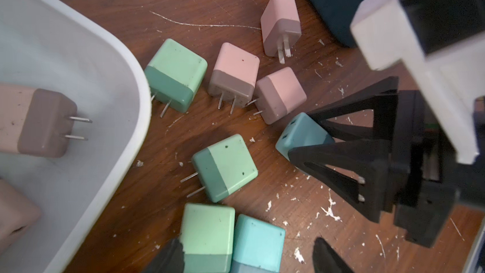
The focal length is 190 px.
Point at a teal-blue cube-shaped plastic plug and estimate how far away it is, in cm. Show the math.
Position in the image: (259, 237)
Opposite edges: (233, 248), (281, 256)
Size in the image = √((281 − 233)² + (256 − 248)²) = 49 px
True size ≈ 4.1 cm
Distance from the camera = focal length × true size / size in the image = 190 × 4.1 / 49 = 15.9 cm
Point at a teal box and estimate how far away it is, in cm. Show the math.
Position in the image: (224, 165)
Opposite edges: (200, 180), (251, 155)
Size in the image = √((251 − 200)² + (180 − 155)²) = 57 px
True size ≈ 4.6 cm
Distance from the camera = focal length × true size / size in the image = 190 × 4.6 / 57 = 15.3 cm
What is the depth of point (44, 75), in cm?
15.3
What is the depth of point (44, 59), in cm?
15.3
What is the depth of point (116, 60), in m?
0.120
